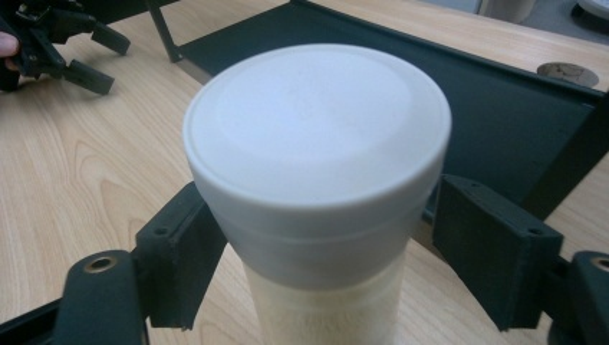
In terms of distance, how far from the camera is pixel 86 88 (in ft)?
1.072

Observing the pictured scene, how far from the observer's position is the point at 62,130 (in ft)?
0.990

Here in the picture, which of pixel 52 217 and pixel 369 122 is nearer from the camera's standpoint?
pixel 369 122

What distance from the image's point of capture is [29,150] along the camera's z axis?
285 mm

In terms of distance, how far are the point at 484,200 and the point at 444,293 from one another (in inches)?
4.46

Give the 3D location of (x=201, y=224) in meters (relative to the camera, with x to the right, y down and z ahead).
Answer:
(-0.025, 0.013, 0.076)

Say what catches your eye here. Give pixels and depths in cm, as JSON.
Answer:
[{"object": "jar", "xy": [321, 187], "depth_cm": 5.5}]

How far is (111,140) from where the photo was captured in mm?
284

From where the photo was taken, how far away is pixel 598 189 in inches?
8.12

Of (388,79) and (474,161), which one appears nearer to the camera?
(388,79)

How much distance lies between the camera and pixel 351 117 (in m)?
0.066

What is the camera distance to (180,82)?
0.347 meters

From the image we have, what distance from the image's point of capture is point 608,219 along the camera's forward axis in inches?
7.52

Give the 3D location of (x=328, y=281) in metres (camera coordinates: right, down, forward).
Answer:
(0.005, 0.024, 0.069)

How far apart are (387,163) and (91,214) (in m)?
0.238

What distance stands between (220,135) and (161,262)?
0.094 feet

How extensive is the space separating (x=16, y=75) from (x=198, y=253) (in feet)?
1.384

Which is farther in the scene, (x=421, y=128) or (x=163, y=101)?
(x=163, y=101)
